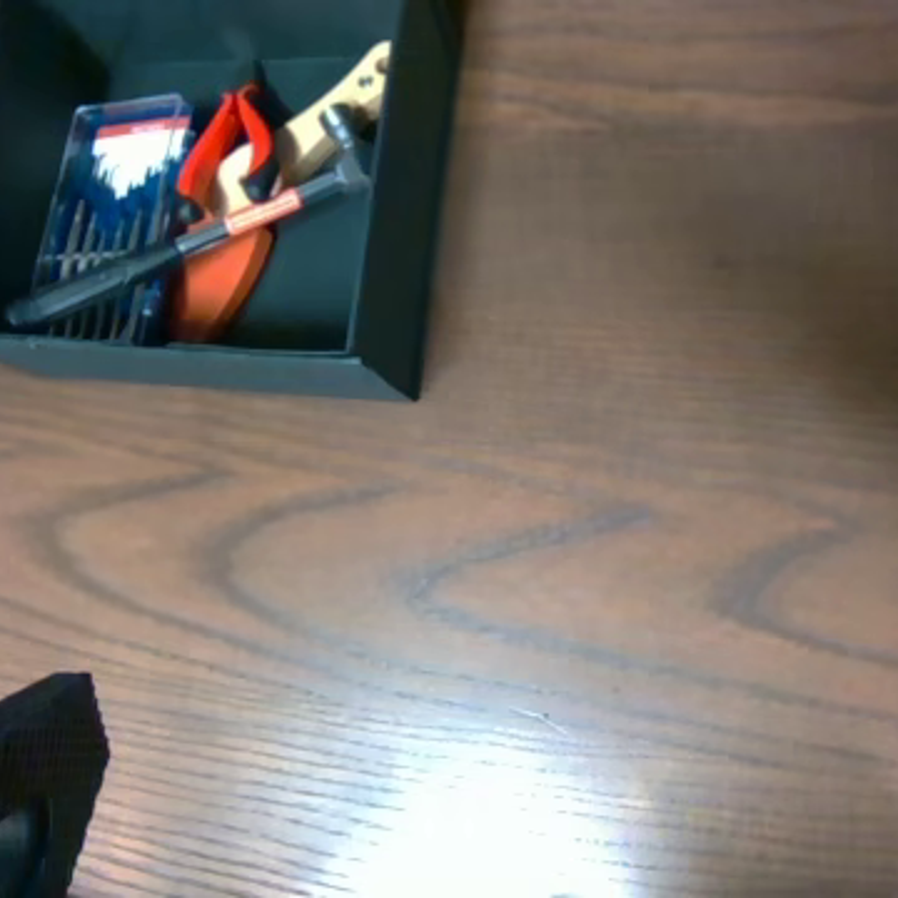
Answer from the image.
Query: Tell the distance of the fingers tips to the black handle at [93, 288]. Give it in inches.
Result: 13.0 inches
